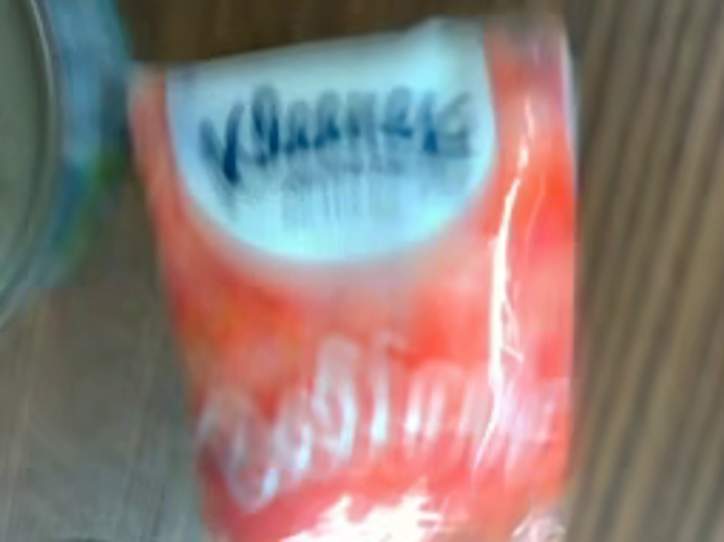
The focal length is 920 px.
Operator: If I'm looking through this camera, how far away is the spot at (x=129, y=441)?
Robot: 5.8 inches
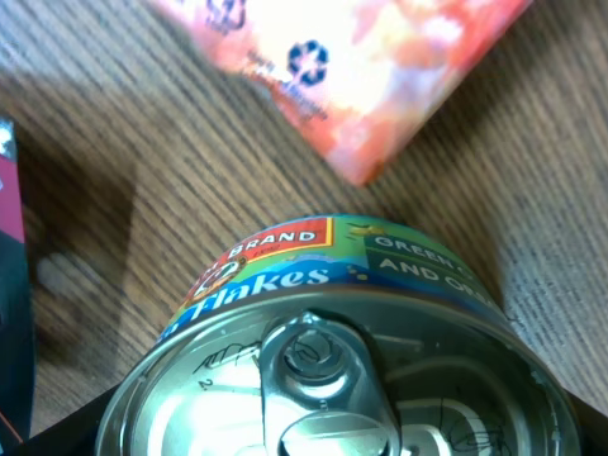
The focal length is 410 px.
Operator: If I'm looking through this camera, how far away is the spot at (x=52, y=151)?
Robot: 3.2 inches
